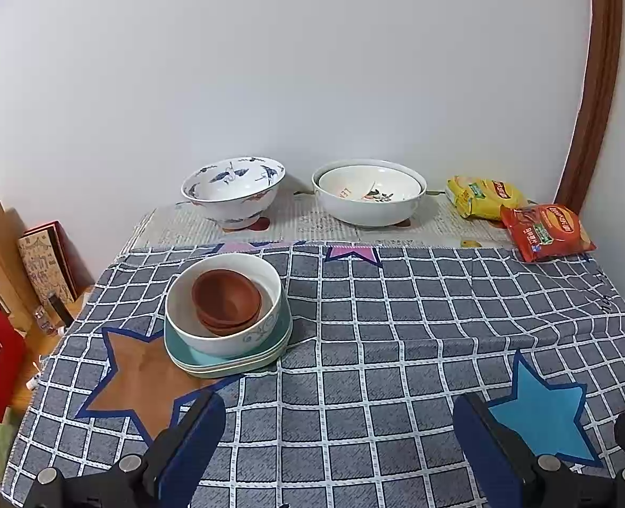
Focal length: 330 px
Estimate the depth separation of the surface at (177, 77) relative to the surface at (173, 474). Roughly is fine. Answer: 46 centimeters
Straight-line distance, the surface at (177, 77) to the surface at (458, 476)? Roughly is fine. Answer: 73 centimeters
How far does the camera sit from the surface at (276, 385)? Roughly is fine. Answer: 30 centimeters
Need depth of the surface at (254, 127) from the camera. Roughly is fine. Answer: 59 centimeters
